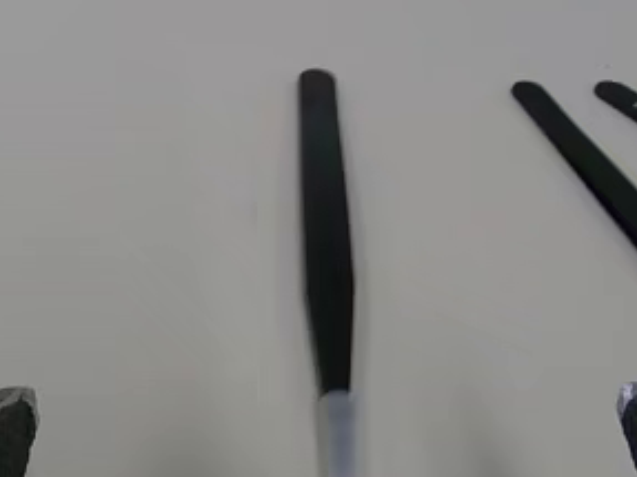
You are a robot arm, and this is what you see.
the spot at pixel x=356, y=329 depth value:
15 cm
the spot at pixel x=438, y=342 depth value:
15 cm
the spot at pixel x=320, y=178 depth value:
17 cm
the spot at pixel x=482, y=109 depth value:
21 cm
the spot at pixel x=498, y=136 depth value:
20 cm
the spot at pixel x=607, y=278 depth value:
17 cm
